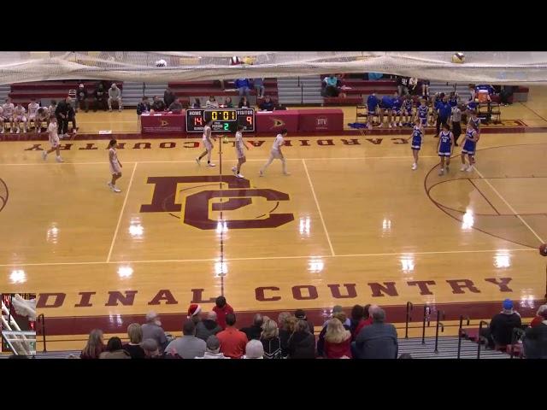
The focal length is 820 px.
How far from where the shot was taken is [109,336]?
13148 millimetres

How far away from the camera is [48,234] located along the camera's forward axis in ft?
57.2

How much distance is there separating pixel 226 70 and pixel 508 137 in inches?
730

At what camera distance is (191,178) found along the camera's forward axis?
21.2 m

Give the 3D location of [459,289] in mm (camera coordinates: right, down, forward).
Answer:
(3384, 1533, 14859)

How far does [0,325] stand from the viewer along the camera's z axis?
11.5 meters

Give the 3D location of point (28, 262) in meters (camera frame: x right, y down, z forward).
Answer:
(-4.80, 1.13, 16.02)

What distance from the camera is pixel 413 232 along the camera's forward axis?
17.4 meters

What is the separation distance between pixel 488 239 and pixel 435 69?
29.8ft

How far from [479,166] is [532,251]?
19.5 ft

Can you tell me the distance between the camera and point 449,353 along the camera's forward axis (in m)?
11.3

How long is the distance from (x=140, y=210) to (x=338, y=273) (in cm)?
561

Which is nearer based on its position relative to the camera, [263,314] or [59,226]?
[263,314]

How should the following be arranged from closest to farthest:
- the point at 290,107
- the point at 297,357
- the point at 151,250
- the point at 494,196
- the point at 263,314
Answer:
1. the point at 297,357
2. the point at 263,314
3. the point at 151,250
4. the point at 494,196
5. the point at 290,107

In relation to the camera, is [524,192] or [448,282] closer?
[448,282]

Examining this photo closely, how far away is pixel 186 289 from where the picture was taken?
14.9 meters

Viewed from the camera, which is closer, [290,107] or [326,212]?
[326,212]

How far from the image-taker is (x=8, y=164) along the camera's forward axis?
22547 mm

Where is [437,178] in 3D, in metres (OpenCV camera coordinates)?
(4.23, -0.70, 21.08)

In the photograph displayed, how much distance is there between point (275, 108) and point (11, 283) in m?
14.8

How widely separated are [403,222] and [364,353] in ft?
28.5

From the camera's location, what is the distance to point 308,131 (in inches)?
1031

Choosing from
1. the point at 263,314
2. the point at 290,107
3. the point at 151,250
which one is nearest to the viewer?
the point at 263,314
